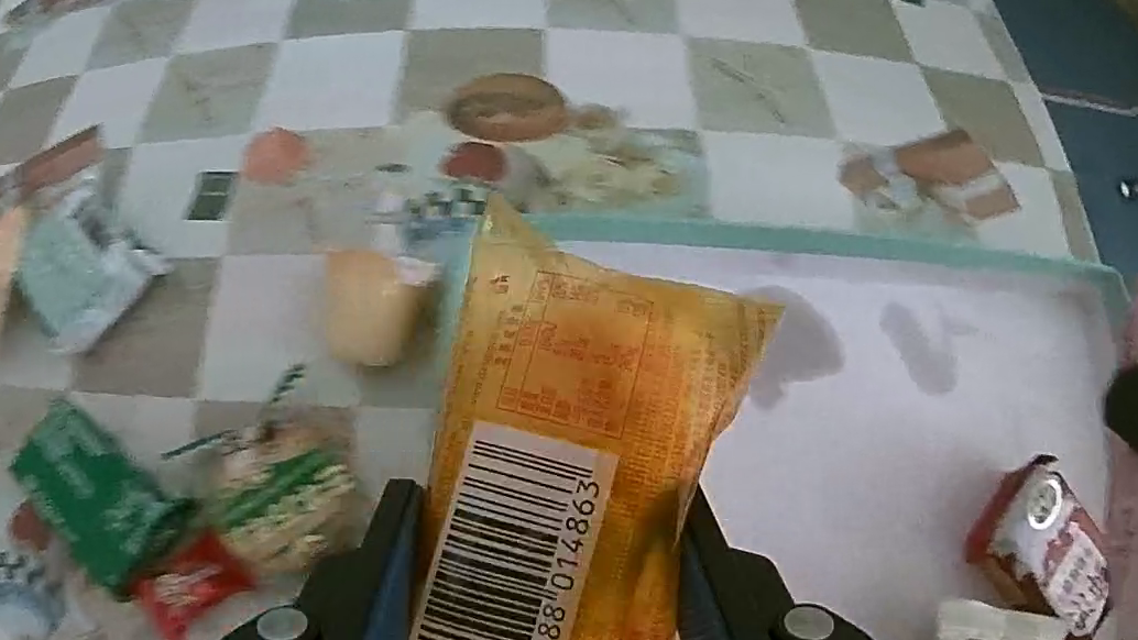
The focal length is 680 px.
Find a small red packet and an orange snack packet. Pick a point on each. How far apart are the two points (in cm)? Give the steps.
Small red packet: at (199, 574), depth: about 19.9 cm
Orange snack packet: at (591, 385), depth: about 11.1 cm
Offset across the image: about 14.5 cm
Depth offset = 19.9 - 11.1 = 8.8 cm
Distance = sqrt(offset across the image^2 + depth offset^2) = sqrt(14.5^2 + 8.8^2) = 17.0 cm
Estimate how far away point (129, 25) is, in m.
0.32
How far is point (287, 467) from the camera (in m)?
0.21
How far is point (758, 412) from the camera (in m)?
0.23
